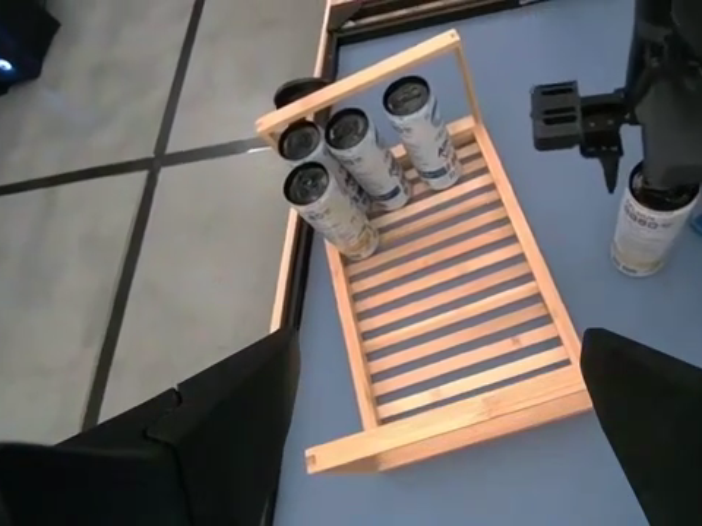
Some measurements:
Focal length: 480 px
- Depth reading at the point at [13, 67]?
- Roughly 3.13 m from the viewpoint.
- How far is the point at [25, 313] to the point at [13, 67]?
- Close to 1.77 m.
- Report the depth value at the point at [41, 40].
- The camera is 3.22 m from the point at [41, 40].
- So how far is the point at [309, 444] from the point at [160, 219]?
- Roughly 1.83 m in a straight line.
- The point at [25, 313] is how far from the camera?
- Approximately 2.29 m.
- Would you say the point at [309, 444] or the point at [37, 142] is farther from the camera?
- The point at [37, 142] is deeper.
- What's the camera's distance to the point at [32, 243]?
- Its depth is about 2.47 m.
